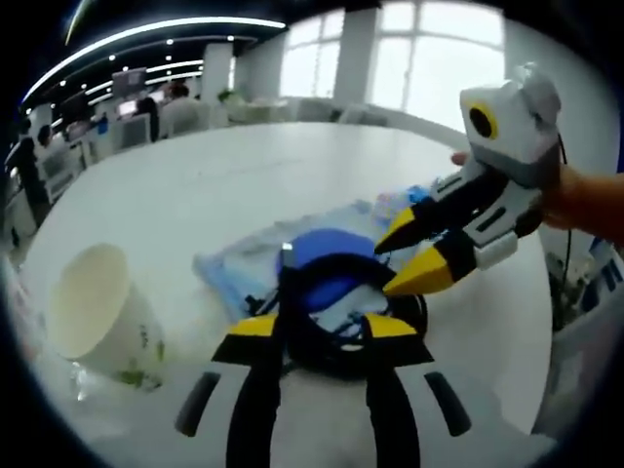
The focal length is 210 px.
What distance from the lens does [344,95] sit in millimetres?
2583

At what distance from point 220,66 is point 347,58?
3.527 metres

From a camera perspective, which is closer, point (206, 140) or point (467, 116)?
point (467, 116)

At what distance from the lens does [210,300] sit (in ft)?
0.467

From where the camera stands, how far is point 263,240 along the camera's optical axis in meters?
0.189

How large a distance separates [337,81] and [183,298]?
3.381 meters

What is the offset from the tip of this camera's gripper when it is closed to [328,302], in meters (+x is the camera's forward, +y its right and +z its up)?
(0.028, 0.009, -0.006)

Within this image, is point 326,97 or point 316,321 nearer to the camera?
point 316,321

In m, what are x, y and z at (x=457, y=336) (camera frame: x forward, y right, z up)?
(0.132, 0.120, -0.093)

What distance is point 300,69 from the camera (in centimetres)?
299.1

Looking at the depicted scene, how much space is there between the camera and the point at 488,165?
0.127m

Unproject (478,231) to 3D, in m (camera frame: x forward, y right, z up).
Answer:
(0.097, 0.094, -0.001)

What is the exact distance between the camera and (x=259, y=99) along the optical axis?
2.778 meters

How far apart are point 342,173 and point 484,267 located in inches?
13.82

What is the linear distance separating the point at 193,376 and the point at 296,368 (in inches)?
2.80

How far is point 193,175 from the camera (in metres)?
0.340

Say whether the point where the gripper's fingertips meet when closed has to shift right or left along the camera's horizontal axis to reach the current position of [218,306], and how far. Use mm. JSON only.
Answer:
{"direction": "left", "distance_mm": 76}

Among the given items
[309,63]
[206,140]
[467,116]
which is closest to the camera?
[467,116]

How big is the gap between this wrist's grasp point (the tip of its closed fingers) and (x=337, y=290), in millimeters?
41

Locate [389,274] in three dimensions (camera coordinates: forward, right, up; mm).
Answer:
(172, 61, -39)

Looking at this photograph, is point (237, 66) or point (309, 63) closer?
point (309, 63)

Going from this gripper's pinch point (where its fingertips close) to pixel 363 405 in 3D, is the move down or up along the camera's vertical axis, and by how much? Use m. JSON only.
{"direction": "down", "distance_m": 0.059}

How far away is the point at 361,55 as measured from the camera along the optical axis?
82.30 inches

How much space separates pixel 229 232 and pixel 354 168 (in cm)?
32.3

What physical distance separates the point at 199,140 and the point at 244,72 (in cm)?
528.4

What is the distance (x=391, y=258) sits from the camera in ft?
0.666

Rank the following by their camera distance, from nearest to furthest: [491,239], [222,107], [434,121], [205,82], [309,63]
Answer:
[491,239], [434,121], [222,107], [309,63], [205,82]
